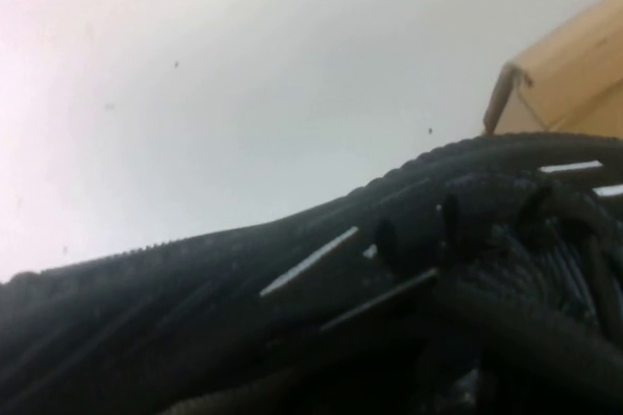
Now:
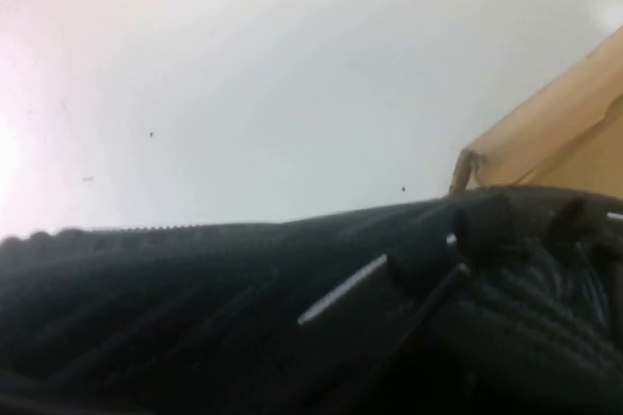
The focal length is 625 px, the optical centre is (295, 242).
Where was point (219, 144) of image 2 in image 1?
[234, 86]
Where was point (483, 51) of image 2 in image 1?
[506, 1]
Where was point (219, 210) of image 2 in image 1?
[231, 151]
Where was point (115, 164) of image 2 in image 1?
[127, 102]
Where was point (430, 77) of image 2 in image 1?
[451, 25]
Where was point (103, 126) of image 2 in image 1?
[117, 65]
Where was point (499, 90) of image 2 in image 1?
[520, 40]
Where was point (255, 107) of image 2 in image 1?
[271, 50]
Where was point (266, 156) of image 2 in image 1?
[281, 100]
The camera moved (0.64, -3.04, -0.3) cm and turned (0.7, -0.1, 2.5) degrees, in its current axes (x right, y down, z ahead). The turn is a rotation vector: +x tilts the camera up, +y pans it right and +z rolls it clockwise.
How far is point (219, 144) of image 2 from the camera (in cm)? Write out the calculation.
In image 1: (234, 86)
Lens distortion: small
With the camera's turn undone = (234, 86) rotated by (-0.7, 0.1, -2.5) degrees = (229, 97)
Shift in y = 97 - 144 = -47 px
Pixels from centre = 97 - 242 = -145 px
Depth = (focal length · move down - pixels from centre · move ahead) / shift = (625 · (-3.04) - (-145) · (-0.3)) / (-47) = (-1900 - 43.5) / (-47) = -1943.5 / (-47) = 41.4 cm
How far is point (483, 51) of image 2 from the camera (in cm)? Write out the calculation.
In image 1: (506, 1)
Lens distortion: small
With the camera's turn undone = (506, 1) rotated by (-0.7, 0.1, -2.5) degrees = (496, 1)
Shift in y = 1 - 51 = -50 px
Pixels from centre = 1 - 242 = -241 px
Depth = (focal length · move down - pixels from centre · move ahead) / shift = (625 · (-3.04) - (-241) · (-0.3)) / (-50) = (-1900 - 72.3) / (-50) = -1972.3 / (-50) = 39.4 cm
